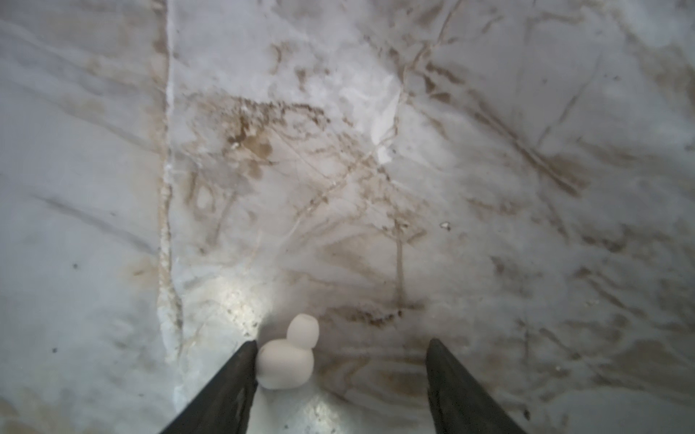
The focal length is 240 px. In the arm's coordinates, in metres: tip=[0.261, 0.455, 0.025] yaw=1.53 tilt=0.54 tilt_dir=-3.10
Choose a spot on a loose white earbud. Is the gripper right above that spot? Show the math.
Loose white earbud: at (287, 356)
Where the gripper would land: (340, 348)
Error right in the picture ≈ -0.019 m
Error up in the picture ≈ 0.000 m
Picture right, in the arm's axes = (cos(yaw), sin(yaw)) = (cos(1.53), sin(1.53)) = (0.041, 0.999)
Picture up, in the arm's axes = (-sin(yaw), cos(yaw)) = (-0.999, 0.041)
Move = error right × picture right + error up × picture up = -0.019 × (0.041, 0.999) + 0.000 × (-0.999, 0.041) = (-0.001, -0.019) m
Goal = tip + move = (0.261, 0.455) + (-0.001, -0.019) = (0.260, 0.436) m
Distance to move = √((-0.001)² + (-0.019)²) = 0.019 m
Lined up (within 0.02 m)? 0.019 < 0.02, so yes
